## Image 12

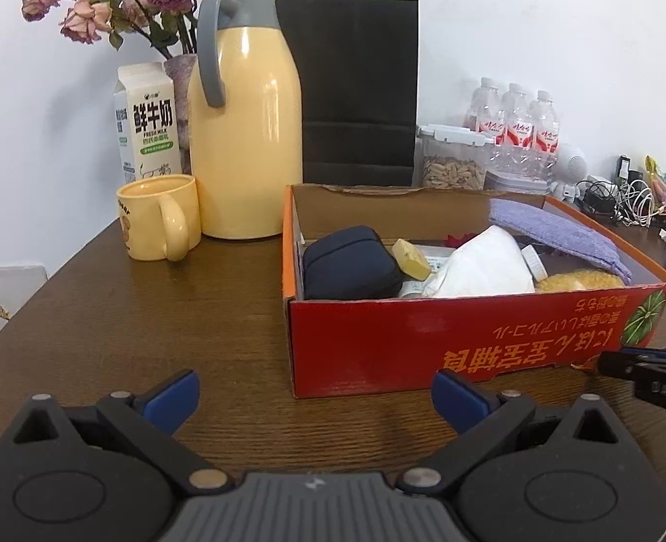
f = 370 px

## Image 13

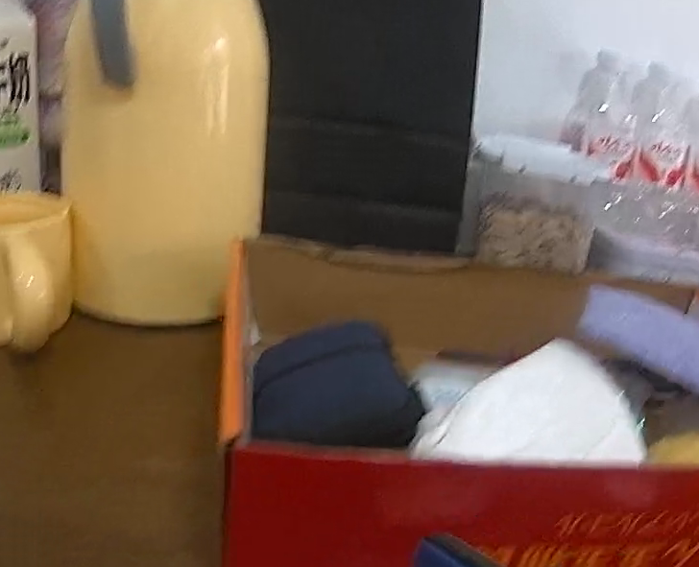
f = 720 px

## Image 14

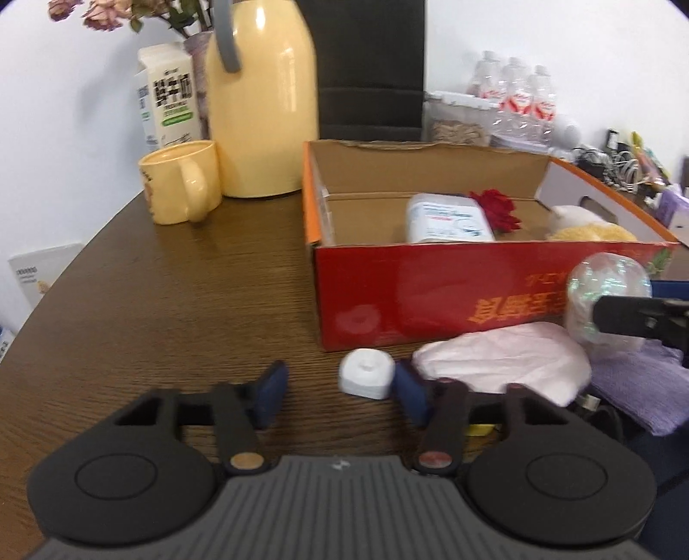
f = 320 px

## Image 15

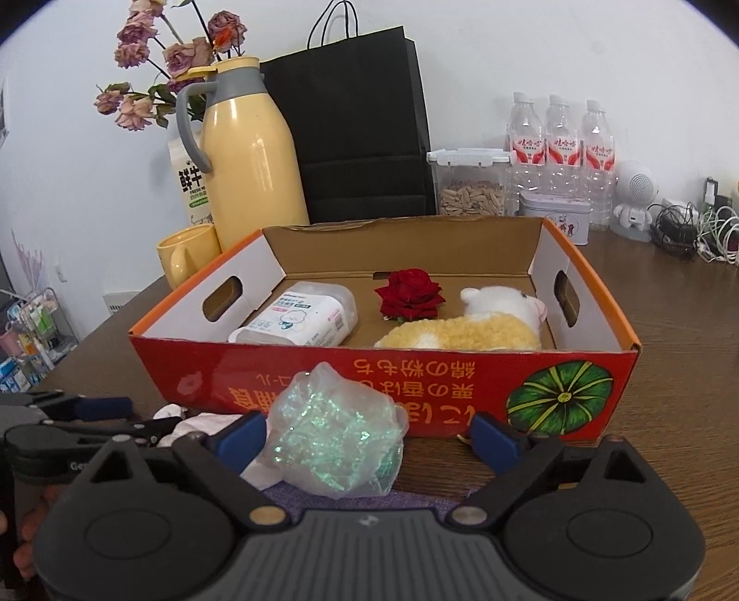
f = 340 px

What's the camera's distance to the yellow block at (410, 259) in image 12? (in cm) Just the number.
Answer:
24.5
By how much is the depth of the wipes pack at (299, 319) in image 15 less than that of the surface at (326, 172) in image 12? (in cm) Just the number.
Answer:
28.8
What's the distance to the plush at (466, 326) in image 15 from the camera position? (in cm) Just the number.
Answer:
18.9
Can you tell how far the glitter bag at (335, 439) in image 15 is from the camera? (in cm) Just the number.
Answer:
13.7
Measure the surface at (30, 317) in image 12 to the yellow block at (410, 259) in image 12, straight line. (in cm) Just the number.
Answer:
35.2
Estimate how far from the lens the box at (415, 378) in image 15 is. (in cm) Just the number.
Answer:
16.6
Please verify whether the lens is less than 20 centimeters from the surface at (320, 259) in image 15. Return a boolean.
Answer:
false
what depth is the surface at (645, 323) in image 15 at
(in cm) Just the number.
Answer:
25.6
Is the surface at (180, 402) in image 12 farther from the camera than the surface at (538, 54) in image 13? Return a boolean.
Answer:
false
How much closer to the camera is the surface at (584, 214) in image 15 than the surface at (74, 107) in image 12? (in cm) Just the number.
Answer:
13.7
